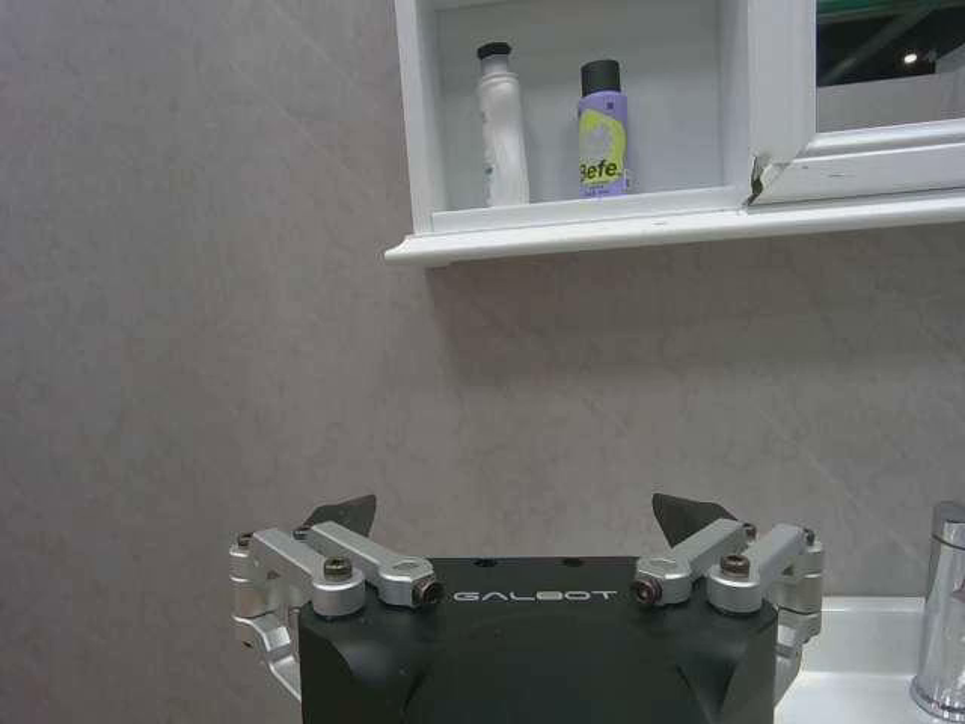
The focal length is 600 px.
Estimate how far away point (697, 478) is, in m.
0.611
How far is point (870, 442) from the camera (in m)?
0.581
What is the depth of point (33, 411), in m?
0.704
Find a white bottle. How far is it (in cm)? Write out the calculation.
Location: (507, 177)
Edge pixels: (482, 125), (523, 122)
Size in pixels = sqrt((523 - 482)**2 + (125 - 122)**2) = 41 px
Physical size ~ 3.7 cm
Distance from the camera = focal length * physical size / size in pixels = 600 * 3.7 / 41 = 54.1 cm
